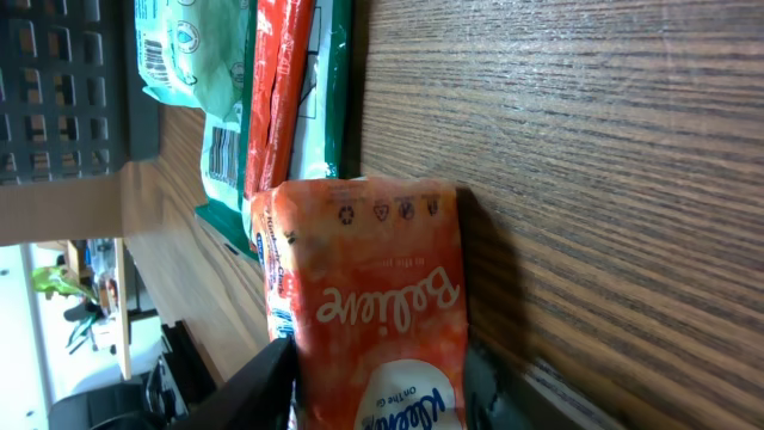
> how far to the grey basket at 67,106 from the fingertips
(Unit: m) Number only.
0.386
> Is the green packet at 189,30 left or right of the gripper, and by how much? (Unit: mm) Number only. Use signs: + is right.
-83
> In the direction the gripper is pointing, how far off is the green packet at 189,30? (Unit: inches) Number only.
4.4
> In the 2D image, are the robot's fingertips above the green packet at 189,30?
no
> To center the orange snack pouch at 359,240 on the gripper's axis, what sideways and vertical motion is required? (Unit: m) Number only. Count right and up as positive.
[-0.004, 0.028]
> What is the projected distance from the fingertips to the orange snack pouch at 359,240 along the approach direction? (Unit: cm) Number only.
0.8
